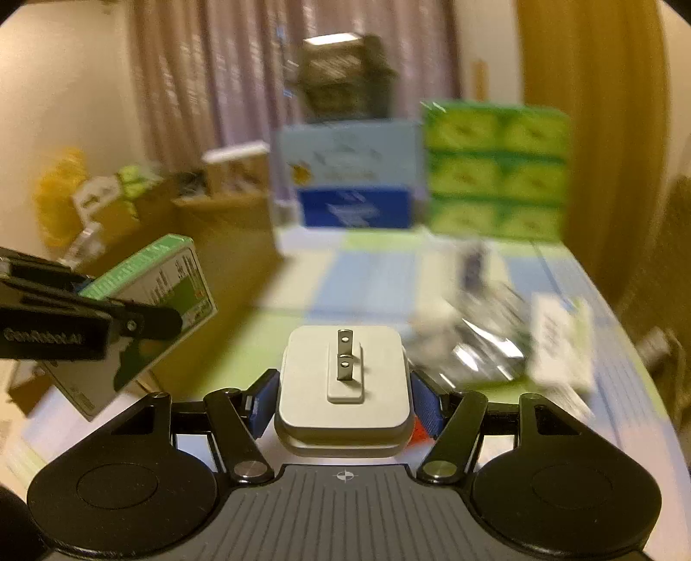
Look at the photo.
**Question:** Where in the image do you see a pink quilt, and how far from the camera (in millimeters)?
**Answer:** This photo doesn't show any pink quilt.

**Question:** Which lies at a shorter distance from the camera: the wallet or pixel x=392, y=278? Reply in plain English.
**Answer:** I don't see the wallet anywhere in the frame.

**Question:** Point to a green-and-white box, then give the depth in millimeters.
**Answer:** x=173, y=281, 161 millimeters

**Question:** Is pixel x=395, y=48 further back in the scene than pixel x=398, y=277? Write 1 for yes and 0 for no.
**Answer:** 1

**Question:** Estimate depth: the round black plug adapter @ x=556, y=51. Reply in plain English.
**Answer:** I'd need a view that shows the round black plug adapter, and this one doesn't.

**Question:** What is the distance between the camera and pixel x=271, y=62? Reply in plain English.
**Answer:** The image puts pixel x=271, y=62 at a depth of 1244 millimeters.

**Question:** Give the 3D distance separating the white plug adapter @ x=343, y=380 and pixel x=394, y=217. Reply in plain English.
**Answer:** The real-world distance between the white plug adapter @ x=343, y=380 and pixel x=394, y=217 is approximately 528 millimeters.

